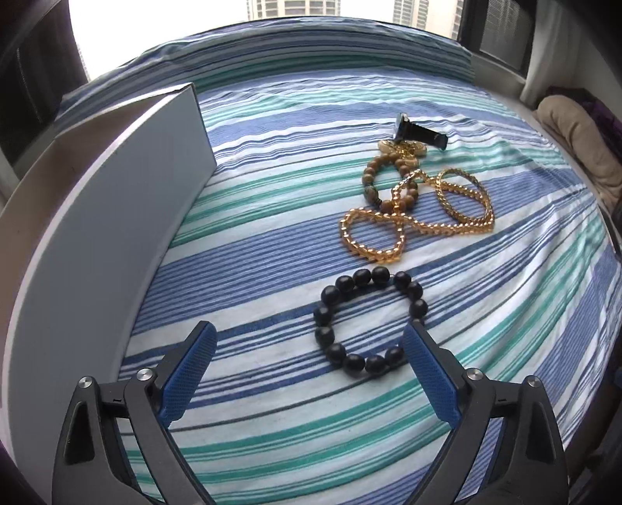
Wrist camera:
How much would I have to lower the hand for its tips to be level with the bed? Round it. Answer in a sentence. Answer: I'd estimate 0.02 m.
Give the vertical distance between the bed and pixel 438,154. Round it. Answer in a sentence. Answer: Its height is 0.00 m.
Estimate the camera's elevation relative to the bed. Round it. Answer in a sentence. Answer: It's 0.15 m up.
